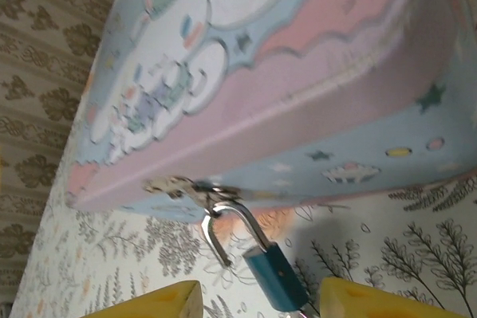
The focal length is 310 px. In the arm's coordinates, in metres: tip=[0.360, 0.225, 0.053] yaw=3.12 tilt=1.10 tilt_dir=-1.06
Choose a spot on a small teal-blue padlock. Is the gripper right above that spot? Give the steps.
Small teal-blue padlock: at (277, 279)
Going straight down, the gripper lands at: (313, 296)
Error right in the picture ≈ -0.009 m
Error up in the picture ≈ 0.007 m
Picture right, in the arm's axes = (cos(yaw), sin(yaw)) = (cos(3.12), sin(3.12)) = (-1.000, 0.022)
Picture up, in the arm's axes = (-sin(yaw), cos(yaw)) = (-0.022, -1.000)
Move = error right · picture right + error up · picture up = -0.009 · (-1.000, 0.022) + 0.007 · (-0.022, -1.000) = (0.009, -0.007) m
Goal = tip + move = (0.360, 0.225) + (0.009, -0.007) = (0.369, 0.218) m
Distance to move = √(0.009² + (-0.007)²) = 0.011 m
Lined up (within 0.02 m)? 0.011 < 0.02, so yes
